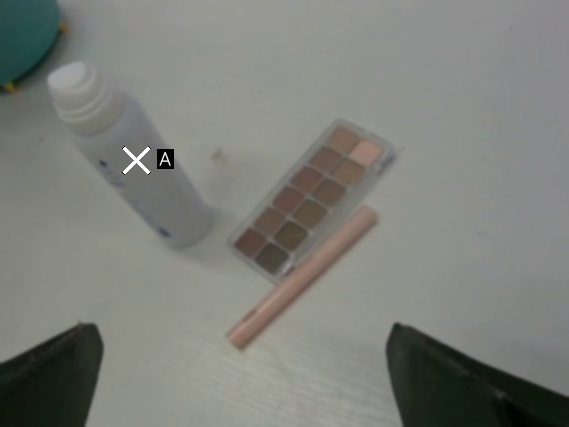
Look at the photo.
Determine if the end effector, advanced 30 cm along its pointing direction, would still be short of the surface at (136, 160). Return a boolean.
False
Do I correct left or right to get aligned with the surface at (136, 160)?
left
